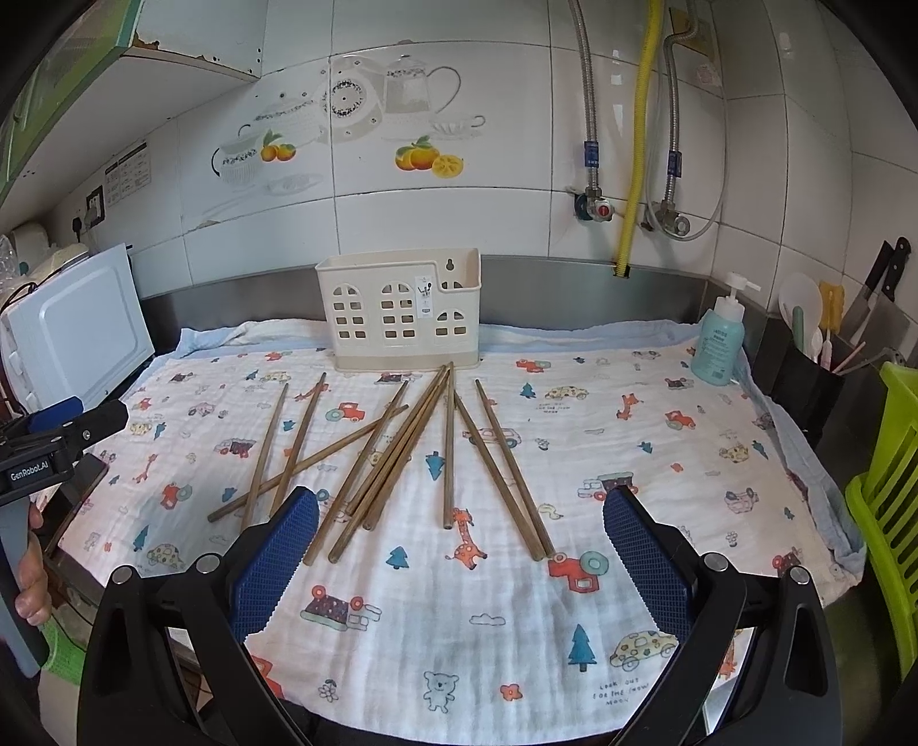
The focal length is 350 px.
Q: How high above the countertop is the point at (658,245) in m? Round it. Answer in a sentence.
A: Its height is 0.15 m.
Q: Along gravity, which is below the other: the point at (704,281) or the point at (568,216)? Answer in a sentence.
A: It's the point at (704,281).
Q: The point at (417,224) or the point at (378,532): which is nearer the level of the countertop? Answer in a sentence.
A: It's the point at (378,532).
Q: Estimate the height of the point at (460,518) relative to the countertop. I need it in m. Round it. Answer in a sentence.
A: It's 0.00 m up.
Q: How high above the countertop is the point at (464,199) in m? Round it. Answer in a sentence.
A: Its height is 0.20 m.
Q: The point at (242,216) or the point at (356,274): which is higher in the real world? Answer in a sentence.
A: The point at (242,216) is higher.
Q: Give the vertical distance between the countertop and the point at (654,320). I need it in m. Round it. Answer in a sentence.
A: Its height is 0.02 m.
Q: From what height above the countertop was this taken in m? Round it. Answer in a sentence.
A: It's 0.23 m up.
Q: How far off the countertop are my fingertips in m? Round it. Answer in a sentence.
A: The drop is 0.13 m.
